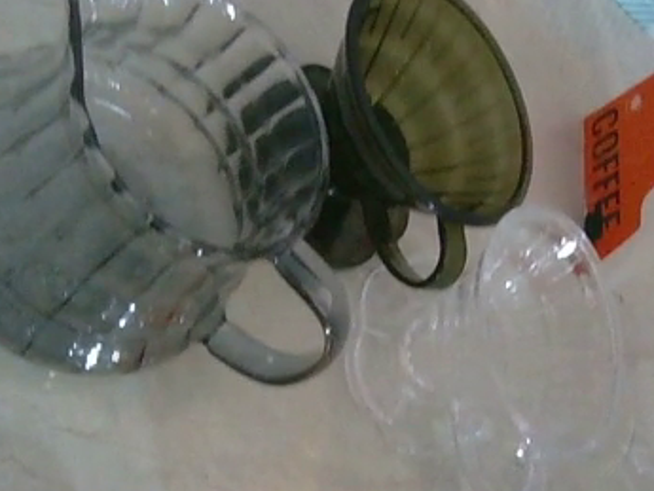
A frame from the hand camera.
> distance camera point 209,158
About 29.7 centimetres
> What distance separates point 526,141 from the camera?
About 32.0 centimetres
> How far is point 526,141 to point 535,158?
About 17.4 centimetres
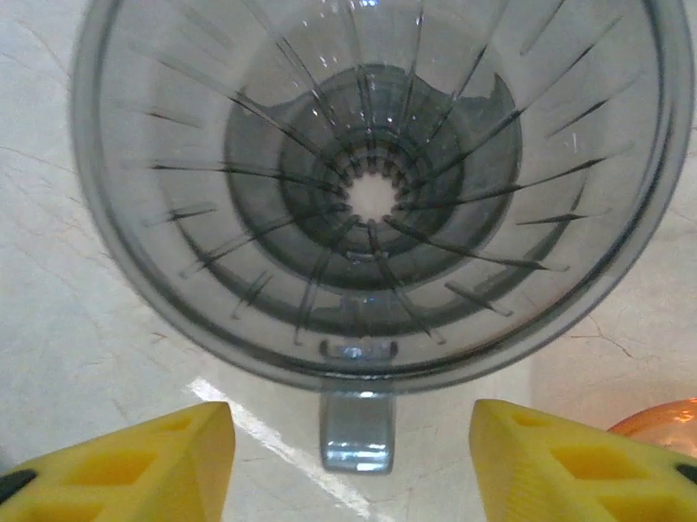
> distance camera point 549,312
About 6.8 centimetres
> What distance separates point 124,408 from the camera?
About 15.4 centimetres
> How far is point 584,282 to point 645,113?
About 3.1 centimetres
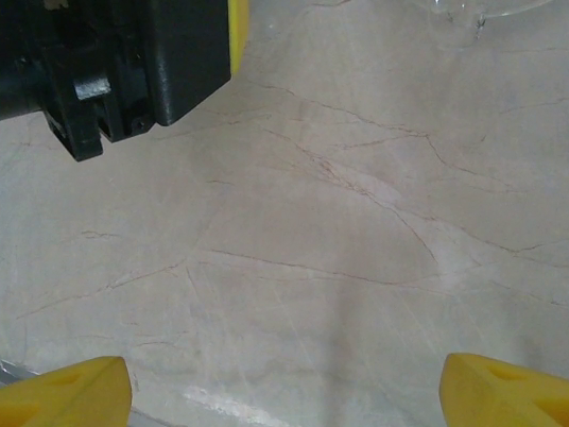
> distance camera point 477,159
About 18.1 centimetres
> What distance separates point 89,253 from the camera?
About 25.8 centimetres
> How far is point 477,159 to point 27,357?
About 28.6 centimetres
